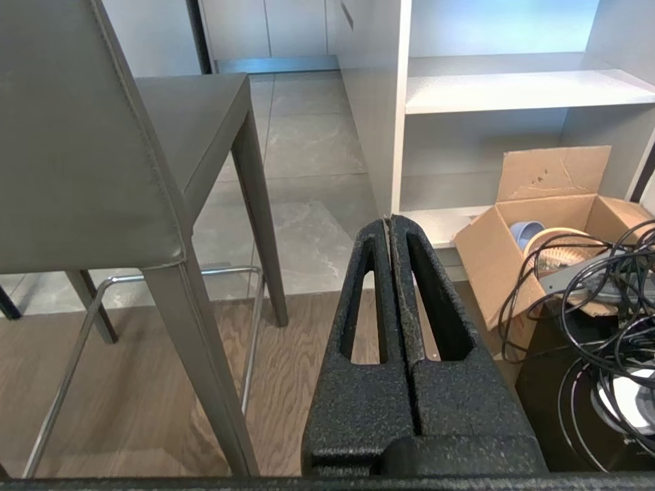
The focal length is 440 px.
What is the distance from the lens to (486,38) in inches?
41.84

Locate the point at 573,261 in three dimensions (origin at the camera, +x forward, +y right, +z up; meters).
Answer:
(0.928, 0.541, -0.035)

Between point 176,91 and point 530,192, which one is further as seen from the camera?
point 530,192

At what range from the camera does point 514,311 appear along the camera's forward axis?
0.748 m

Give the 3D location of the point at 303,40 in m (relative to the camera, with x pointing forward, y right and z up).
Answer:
(2.351, -0.122, 1.092)

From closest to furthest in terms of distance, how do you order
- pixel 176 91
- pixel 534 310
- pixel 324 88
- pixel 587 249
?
1. pixel 176 91
2. pixel 534 310
3. pixel 587 249
4. pixel 324 88

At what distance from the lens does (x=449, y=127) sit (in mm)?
1212

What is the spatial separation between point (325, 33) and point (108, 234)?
7.440 ft

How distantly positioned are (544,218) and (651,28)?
441 millimetres

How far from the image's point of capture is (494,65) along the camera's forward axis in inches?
39.81

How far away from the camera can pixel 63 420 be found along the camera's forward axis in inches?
33.95

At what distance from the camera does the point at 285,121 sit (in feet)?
6.327

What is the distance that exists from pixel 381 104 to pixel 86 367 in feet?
2.824

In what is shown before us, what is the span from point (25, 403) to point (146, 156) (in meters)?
0.827

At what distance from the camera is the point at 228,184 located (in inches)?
59.98

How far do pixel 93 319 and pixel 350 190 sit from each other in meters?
0.837

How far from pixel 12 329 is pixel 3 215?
2.903 ft

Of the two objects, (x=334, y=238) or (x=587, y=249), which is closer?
(x=587, y=249)

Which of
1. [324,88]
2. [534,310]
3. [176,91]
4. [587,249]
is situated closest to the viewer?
[176,91]

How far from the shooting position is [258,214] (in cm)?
86.0

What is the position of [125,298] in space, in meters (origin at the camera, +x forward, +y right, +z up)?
(1.111, -0.494, -0.131)

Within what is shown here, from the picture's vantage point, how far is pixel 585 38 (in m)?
1.057

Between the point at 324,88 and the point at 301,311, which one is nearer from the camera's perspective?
the point at 301,311
